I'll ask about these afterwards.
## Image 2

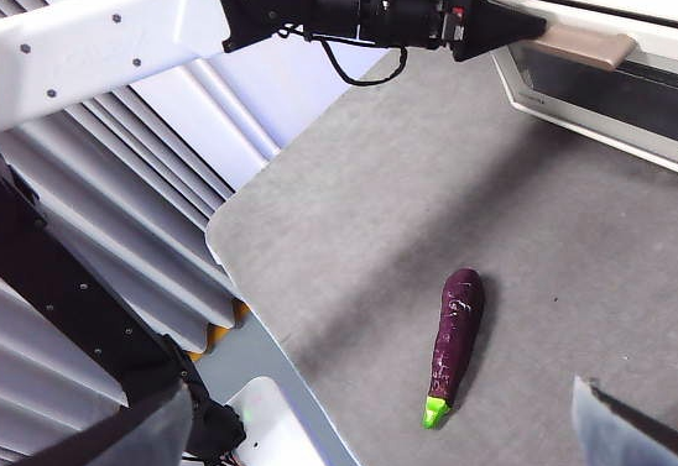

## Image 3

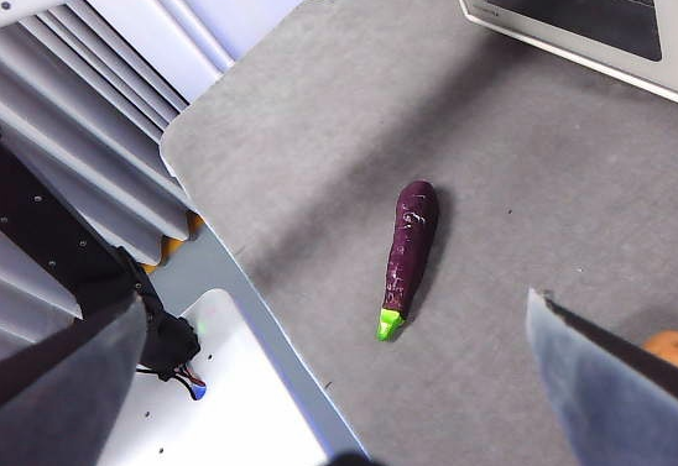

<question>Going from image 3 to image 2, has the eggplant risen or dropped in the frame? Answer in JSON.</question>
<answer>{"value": "dropped"}</answer>
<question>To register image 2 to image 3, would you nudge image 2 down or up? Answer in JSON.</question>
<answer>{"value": "up"}</answer>
